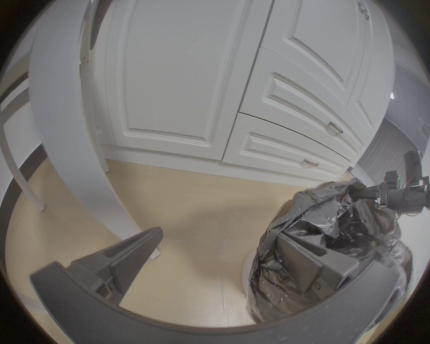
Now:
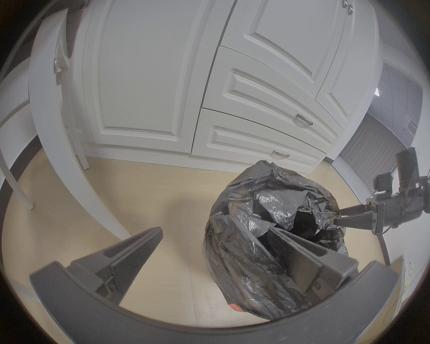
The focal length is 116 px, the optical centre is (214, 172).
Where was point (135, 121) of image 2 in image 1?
[164, 124]
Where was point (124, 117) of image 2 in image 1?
[152, 119]
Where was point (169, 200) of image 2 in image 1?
[199, 210]
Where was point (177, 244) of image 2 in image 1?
[209, 260]
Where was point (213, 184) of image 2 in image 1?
[243, 193]
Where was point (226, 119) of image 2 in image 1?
[262, 125]
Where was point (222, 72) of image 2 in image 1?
[262, 75]
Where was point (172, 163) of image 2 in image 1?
[200, 170]
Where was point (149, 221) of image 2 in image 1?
[178, 234]
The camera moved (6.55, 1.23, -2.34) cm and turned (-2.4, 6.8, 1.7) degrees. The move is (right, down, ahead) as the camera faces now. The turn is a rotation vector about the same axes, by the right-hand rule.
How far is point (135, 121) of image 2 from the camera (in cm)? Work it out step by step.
Same point in image 1: (164, 124)
Lens distortion: too large to triangulate
Estimated depth: about 31.5 cm
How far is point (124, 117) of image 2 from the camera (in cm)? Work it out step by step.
Same point in image 1: (152, 119)
Lens distortion: too large to triangulate
Estimated depth: about 29.5 cm
